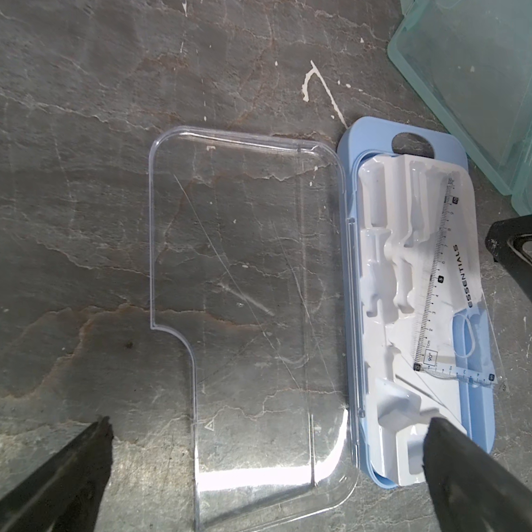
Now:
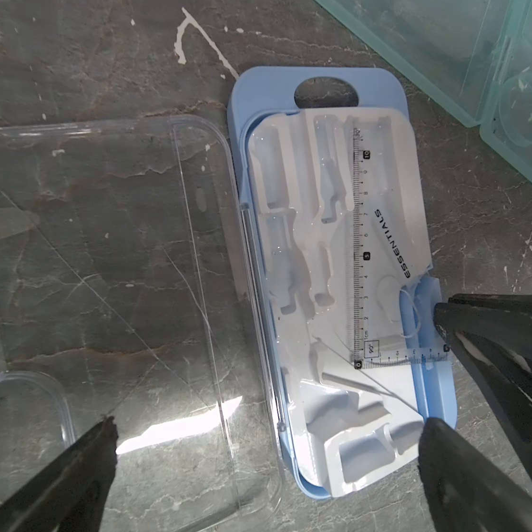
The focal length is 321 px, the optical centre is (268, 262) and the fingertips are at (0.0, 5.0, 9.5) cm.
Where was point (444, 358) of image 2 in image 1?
[489, 385]
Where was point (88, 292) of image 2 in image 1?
[215, 265]
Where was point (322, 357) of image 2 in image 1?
[396, 359]
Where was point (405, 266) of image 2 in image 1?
[465, 296]
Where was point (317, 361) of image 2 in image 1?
[393, 362]
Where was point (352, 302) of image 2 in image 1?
[422, 316]
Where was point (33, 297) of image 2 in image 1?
[173, 259]
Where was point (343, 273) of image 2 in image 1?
[418, 291]
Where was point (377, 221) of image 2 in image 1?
[453, 254]
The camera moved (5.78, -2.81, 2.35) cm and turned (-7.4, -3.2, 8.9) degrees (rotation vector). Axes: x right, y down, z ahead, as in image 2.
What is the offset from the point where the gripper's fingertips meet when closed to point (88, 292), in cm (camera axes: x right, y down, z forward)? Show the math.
In image 1: (215, 265)
Lens distortion: small
Without the rotation = (215, 265) rotated by (7.4, 3.2, -8.9) degrees = (231, 230)
Disparity in x = 231 - 88 = 143 px
Pixels from centre = 231 - 268 = -37 px
Depth = (focal length × move right - pixels from centre × move ahead) / disparity = (321 × 5.78 - (-37) × 2.35) / 143 = (1855.38 - (-86.95)) / 143 = 1942.33 / 143 = 13.6 cm
Right of the camera = (x - centre x) × depth / focal length = (88 - 268) × 13.6 / 321 = -7.6 cm
Down from the camera = (y - centre y) × depth / focal length = (292 - 262) × 13.6 / 321 = 1.3 cm
Offset = (right, down, depth) - fingertips = (-7.6, 1.3, 13.6) - (0.0, 5.0, 9.5) = (-7.6, -3.7, 4.1) cm
Is that point where the fingertips would close? no
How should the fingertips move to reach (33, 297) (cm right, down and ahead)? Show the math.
In image 1: (173, 259)
Lens distortion: small
Without the rotation = (173, 259) rotated by (7.4, 3.2, -8.9) degrees = (189, 231)
Disparity in x = 189 - 33 = 156 px
Pixels from centre = 189 - 268 = -79 px
Depth = (focal length × move right - pixels from centre × move ahead) / disparity = (321 × 5.78 - (-79) × 2.35) / 156 = (1855.38 - (-185.65)) / 156 = 2041.03 / 156 = 13.1 cm
Right of the camera = (x - centre x) × depth / focal length = (33 - 268) × 13.1 / 321 = -9.6 cm
Down from the camera = (y - centre y) × depth / focal length = (297 - 262) × 13.1 / 321 = 1.4 cm
Offset = (right, down, depth) - fingertips = (-9.6, 1.4, 13.1) - (0.0, 5.0, 9.5) = (-9.6, -3.6, 3.6) cm
Is that point where the fingertips would close? no
